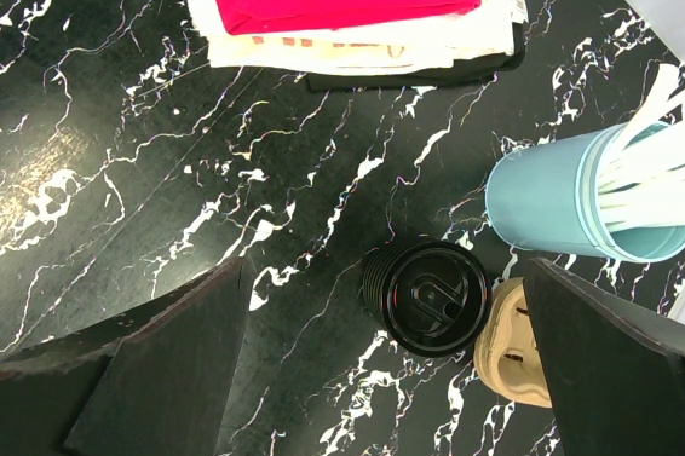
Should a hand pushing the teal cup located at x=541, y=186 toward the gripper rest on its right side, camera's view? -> yes
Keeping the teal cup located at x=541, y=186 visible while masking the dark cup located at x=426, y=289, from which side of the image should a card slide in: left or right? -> left
